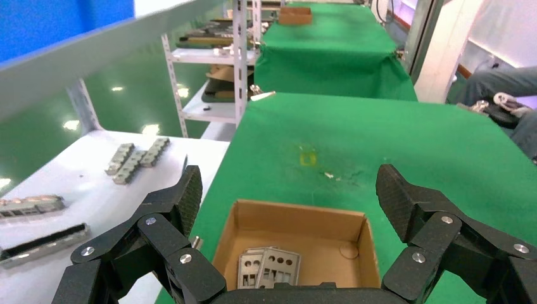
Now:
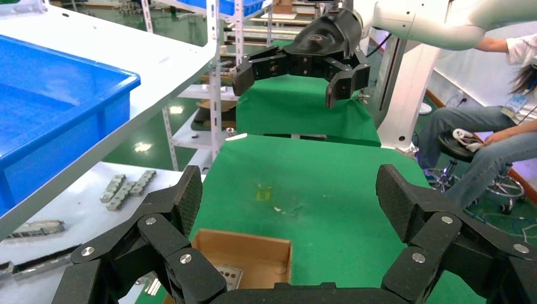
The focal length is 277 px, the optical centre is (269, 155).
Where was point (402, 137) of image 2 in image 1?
hidden
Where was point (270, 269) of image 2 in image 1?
[337, 252]
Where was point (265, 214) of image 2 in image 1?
[314, 181]
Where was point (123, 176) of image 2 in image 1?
[131, 145]
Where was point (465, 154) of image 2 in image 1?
[509, 120]
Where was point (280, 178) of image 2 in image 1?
[325, 139]
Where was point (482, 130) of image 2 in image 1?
[527, 94]
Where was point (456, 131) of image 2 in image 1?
[497, 95]
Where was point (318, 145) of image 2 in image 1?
[363, 103]
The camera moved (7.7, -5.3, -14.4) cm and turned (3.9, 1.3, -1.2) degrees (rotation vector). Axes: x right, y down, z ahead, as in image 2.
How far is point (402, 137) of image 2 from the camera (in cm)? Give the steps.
Same point in image 1: hidden, so can't triangulate
Depth ≈ 197.5 cm
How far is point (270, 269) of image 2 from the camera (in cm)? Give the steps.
Same point in image 1: (337, 252)
Lens distortion: small
Without the rotation = (337, 252) rotated by (-3.9, -1.3, 1.2) degrees = (330, 275)
Shift in x = 330 - 270 = 60 px
Pixels from centre = 330 - 269 = 61 px
Depth = (focal length · move right - pixels from centre · move ahead) / shift = (277 · 7.7 - 61 · (-14.4)) / 60 = (2132.9 - (-878.4)) / 60 = 3011.3 / 60 = 50.2 cm
